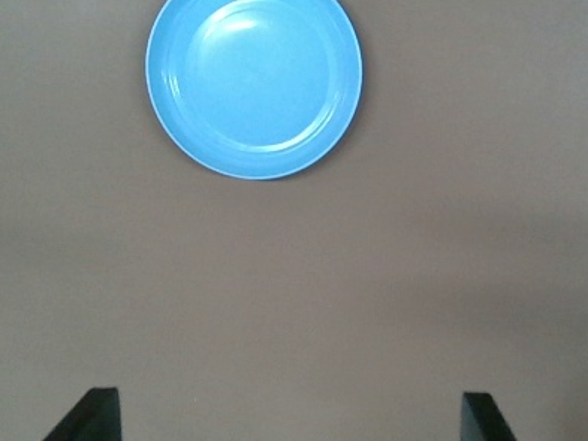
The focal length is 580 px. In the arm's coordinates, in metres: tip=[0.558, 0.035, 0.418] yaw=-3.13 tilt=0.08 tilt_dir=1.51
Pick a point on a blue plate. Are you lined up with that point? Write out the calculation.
Blue plate: at (252, 69)
Where the gripper would land: (321, 172)
Error right in the picture ~ -0.065 m
Error up in the picture ~ 0.102 m
Picture right, in the arm's axes = (cos(yaw), sin(yaw)) = (cos(-3.13), sin(-3.13)) = (-1.000, -0.012)
Picture up, in the arm's axes = (-sin(yaw), cos(yaw)) = (0.012, -1.000)
Move = error right * picture right + error up * picture up = -0.065 * (-1.000, -0.012) + 0.102 * (0.012, -1.000) = (0.066, -0.101) m
Target = tip + move = (0.558, 0.035) + (0.066, -0.101) = (0.624, -0.066) m
Length of the move = sqrt(0.066**2 + (-0.101)**2) = 0.121 m
Lined up (within 0.02 m)? 0.121 >= 0.02, so no
